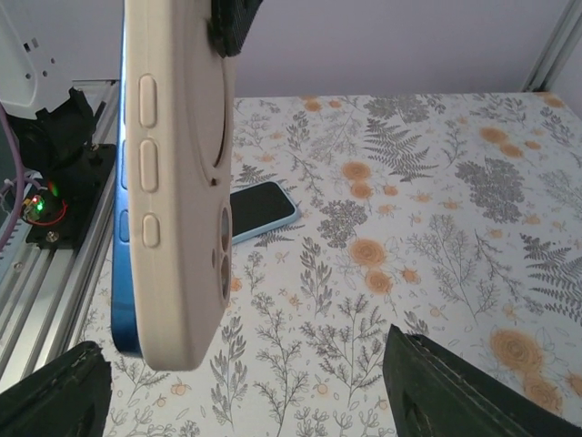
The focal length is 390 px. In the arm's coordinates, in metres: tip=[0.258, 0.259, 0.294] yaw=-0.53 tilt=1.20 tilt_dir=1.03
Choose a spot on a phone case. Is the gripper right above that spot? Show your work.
Phone case: at (178, 75)
Spot straight below the gripper: below the image
Error right in the image: about -0.017 m
Error up in the image: about 0.041 m
Image right, in the arm's axes = (cos(yaw), sin(yaw)) = (cos(-0.53), sin(-0.53)) = (0.863, -0.506)
Image up, in the arm's axes = (-sin(yaw), cos(yaw)) = (0.506, 0.863)
Move = error right * image right + error up * image up = -0.017 * (0.863, -0.506) + 0.041 * (0.506, 0.863) = (0.006, 0.044) m
New position = tip + move = (0.258, 0.259) + (0.006, 0.044) = (0.264, 0.303) m
Distance to move = sqrt(0.006^2 + 0.044^2) = 0.044 m
Lined up (within 0.02 m)? 0.044 >= 0.02, so no
